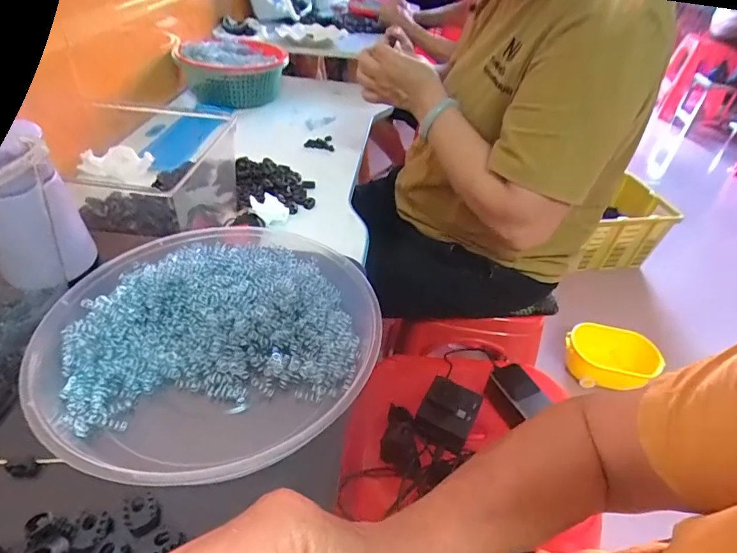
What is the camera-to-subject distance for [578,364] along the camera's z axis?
121.7cm

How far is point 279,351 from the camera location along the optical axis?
0.34 m

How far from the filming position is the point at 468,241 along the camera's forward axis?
0.72 metres

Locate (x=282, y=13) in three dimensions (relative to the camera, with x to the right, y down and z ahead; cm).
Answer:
(-26.7, -81.2, 138.4)

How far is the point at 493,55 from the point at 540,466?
562mm

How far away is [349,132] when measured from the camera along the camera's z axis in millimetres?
1334

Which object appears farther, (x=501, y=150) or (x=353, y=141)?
(x=353, y=141)

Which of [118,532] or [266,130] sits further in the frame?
[266,130]

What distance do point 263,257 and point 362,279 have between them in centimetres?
9.5

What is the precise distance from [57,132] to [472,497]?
78.2cm

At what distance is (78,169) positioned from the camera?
716mm

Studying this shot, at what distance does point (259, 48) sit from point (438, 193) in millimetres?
650

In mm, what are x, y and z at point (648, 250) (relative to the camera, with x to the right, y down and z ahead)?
(1052, -97, 1684)

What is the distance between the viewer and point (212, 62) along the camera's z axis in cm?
93.4

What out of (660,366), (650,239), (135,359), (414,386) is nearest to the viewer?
(135,359)

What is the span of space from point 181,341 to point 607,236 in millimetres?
1519

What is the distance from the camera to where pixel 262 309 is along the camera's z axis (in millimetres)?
351

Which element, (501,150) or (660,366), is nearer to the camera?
(501,150)

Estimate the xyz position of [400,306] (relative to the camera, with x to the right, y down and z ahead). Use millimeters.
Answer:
(59, 56, 826)

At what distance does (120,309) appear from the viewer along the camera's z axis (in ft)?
1.13

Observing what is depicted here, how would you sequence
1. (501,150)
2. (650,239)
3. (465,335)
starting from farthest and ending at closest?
(650,239) → (465,335) → (501,150)

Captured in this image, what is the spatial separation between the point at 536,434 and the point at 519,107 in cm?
38.2

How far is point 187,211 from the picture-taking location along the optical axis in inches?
24.63
